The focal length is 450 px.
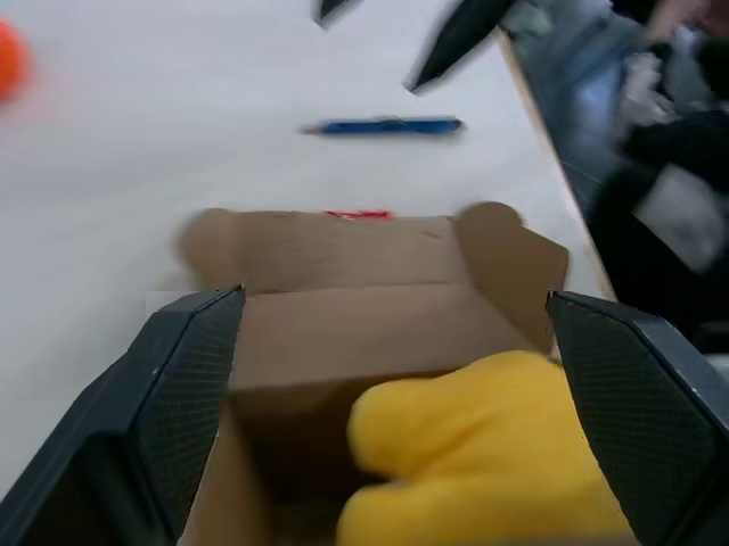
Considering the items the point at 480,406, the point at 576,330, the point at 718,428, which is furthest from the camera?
the point at 480,406

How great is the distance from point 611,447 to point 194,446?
0.232 ft

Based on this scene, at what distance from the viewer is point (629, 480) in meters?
0.072

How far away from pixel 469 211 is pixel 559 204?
0.088 meters

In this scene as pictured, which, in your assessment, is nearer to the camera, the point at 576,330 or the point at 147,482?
the point at 147,482

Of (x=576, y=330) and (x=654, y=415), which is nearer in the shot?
(x=654, y=415)

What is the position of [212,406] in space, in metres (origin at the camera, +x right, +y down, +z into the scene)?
(-0.027, 0.024, 0.080)

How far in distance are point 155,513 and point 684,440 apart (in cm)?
7.4

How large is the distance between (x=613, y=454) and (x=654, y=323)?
24 mm

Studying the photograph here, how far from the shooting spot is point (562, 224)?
0.304 m

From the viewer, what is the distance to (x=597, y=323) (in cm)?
8.2

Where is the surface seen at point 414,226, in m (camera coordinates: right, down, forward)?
(0.032, -0.030, 0.287)

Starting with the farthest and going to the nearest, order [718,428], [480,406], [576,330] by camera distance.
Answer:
1. [480,406]
2. [576,330]
3. [718,428]

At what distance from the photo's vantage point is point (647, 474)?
0.068 metres

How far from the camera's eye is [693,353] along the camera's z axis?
2.64 inches

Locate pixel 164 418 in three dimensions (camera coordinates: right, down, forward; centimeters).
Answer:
(-2.8, 2.0, 6.3)

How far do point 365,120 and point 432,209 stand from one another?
0.370 feet

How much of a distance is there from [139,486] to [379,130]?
33.2 centimetres

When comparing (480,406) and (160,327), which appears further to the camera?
(480,406)

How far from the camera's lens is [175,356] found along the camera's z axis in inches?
2.60

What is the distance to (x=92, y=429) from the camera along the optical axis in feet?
0.184

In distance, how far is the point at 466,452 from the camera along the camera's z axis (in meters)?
0.137

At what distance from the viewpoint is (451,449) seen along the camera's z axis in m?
0.141
